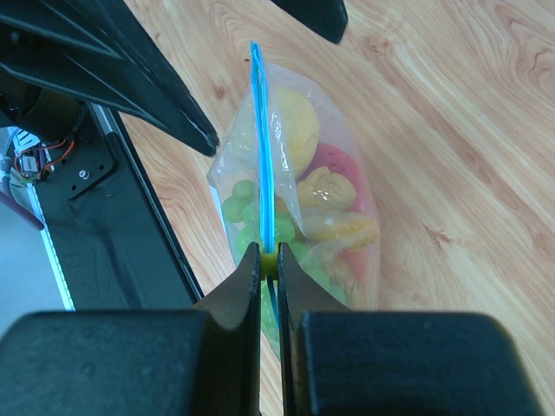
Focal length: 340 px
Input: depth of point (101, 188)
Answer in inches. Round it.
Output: 15 in
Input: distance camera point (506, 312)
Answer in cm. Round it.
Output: 25 cm
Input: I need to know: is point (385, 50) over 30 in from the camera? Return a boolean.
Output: false
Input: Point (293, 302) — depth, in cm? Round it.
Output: 8 cm
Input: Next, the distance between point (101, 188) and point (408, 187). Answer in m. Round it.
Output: 0.32 m
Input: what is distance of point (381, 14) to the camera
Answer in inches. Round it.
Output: 13 in
